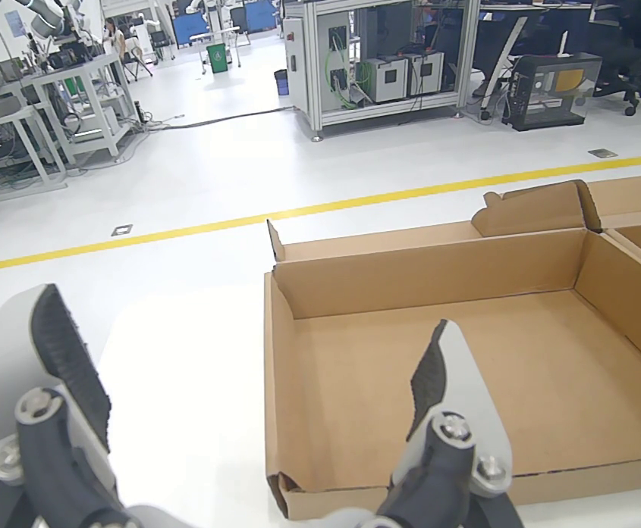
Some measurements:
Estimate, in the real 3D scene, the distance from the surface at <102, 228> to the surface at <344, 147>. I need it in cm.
Roughly 187.7 cm in a straight line.
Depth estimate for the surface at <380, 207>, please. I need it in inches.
Looks like 85.4 in.
